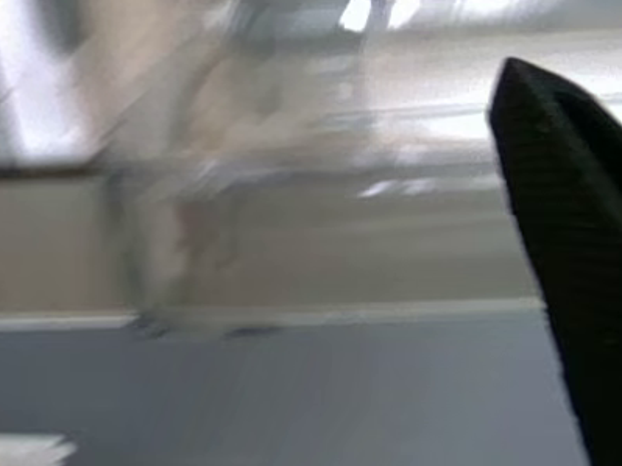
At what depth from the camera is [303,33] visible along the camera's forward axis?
0.34 m

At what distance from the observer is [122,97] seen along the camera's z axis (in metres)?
0.34

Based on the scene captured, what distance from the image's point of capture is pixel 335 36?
1.140ft

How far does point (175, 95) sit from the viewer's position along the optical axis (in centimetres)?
34.8

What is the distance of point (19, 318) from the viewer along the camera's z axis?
343mm

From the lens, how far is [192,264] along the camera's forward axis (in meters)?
0.36

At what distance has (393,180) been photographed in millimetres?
381
